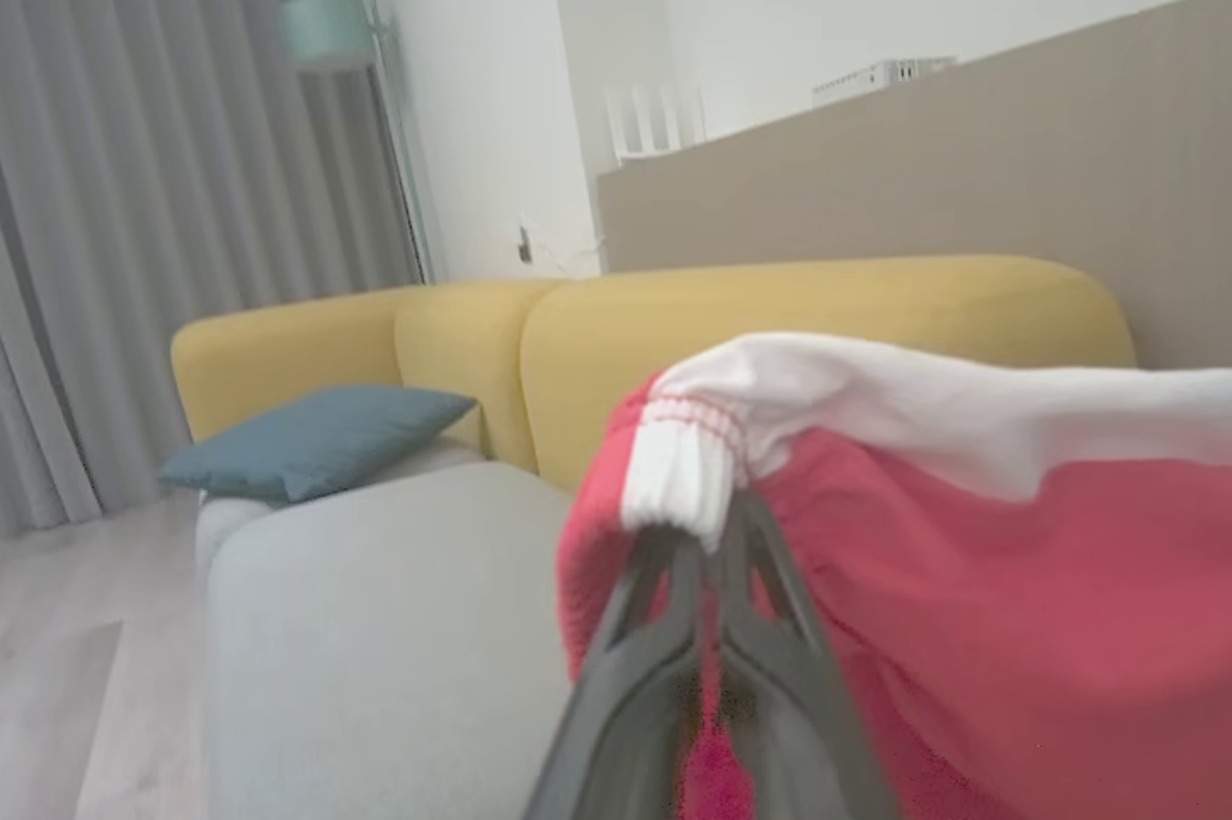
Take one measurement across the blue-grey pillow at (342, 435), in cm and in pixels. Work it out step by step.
True size: about 50.5 cm
Endpoints: (208, 492), (445, 392)
Size in pixels = sqrt((445 - 208)^2 + (492 - 392)^2) = 257 px
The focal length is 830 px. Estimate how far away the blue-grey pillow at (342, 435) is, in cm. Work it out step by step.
Distance from the camera = focal length * true size / size in pixels = 830 * 50.5 / 257 = 163.1 cm
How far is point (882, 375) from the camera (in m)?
0.110
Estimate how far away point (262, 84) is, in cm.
328.4
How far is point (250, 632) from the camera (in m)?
1.003
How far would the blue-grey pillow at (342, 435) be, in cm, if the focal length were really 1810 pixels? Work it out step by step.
Distance from the camera = focal length * true size / size in pixels = 1810 * 50.5 / 257 = 355.7 cm
